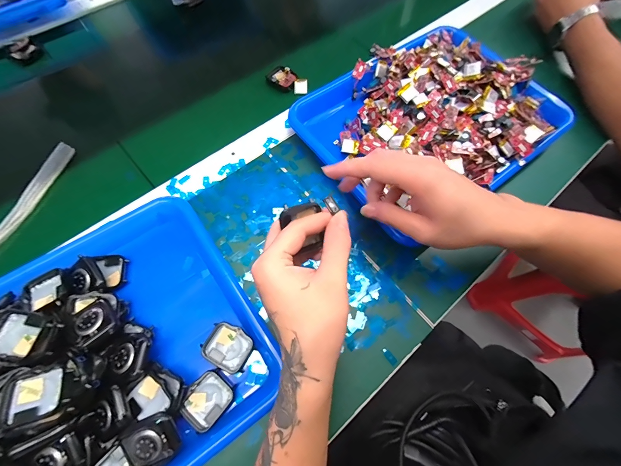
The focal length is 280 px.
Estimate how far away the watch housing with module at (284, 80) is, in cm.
43.7
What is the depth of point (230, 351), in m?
0.280
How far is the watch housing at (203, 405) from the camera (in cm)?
26.6
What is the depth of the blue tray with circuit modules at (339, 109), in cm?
38.3
